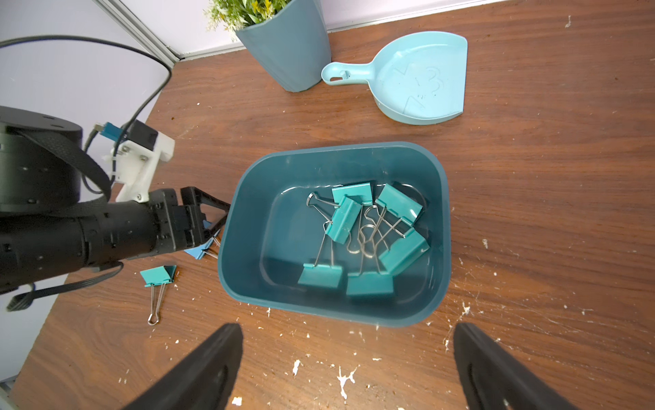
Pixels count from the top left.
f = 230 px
To reach the teal clip from the image centre, should the gripper move towards or away from the image's left edge? Answer: towards
Viewing the camera frame through a mirror by mistake, on which side of the gripper would the teal clip seem to be, left or right? Answer: right
